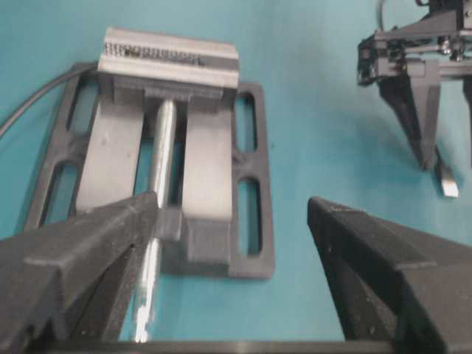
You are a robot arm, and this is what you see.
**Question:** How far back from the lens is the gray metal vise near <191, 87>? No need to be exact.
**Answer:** About 13 inches.

